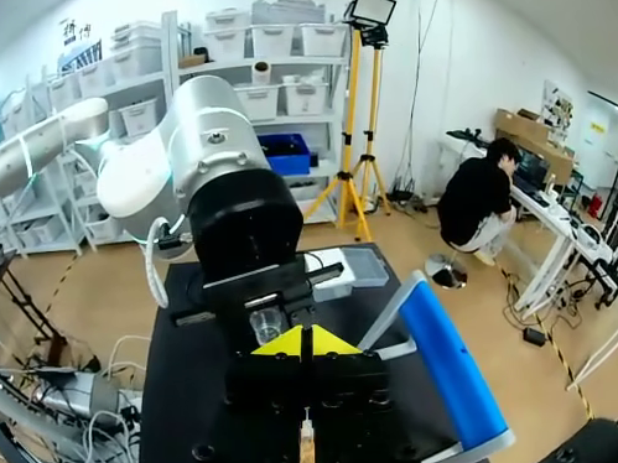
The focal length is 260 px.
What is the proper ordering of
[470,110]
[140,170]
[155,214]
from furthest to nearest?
[470,110]
[155,214]
[140,170]

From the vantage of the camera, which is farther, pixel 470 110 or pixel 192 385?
pixel 470 110

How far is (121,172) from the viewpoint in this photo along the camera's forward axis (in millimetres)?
237

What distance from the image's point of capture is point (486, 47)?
1855 mm

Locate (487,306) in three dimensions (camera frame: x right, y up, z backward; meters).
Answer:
(1.291, -0.540, -1.517)

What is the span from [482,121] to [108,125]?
3.365 metres

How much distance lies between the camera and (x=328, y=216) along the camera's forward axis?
2262 millimetres

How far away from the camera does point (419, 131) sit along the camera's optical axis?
94.03 inches

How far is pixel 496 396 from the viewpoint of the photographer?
96.7 centimetres

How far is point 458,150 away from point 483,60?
137.1 cm

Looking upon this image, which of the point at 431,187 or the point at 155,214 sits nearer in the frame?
the point at 155,214

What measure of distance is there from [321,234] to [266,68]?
53.65 inches

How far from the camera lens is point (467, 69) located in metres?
2.024

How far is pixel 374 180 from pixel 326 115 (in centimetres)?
103.5

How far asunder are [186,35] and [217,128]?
81.01 inches

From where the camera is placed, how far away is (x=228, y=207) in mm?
132

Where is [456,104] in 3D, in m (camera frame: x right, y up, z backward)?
(1.587, 1.370, -2.252)

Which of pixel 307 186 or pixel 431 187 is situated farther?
pixel 431 187

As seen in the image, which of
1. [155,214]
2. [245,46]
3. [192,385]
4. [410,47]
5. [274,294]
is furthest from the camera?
[410,47]

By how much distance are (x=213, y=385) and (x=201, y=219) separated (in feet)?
1.619

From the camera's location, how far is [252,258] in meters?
0.163

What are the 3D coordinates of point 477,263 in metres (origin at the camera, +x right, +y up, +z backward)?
(1.436, -0.267, -1.888)

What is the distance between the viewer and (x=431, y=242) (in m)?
2.138
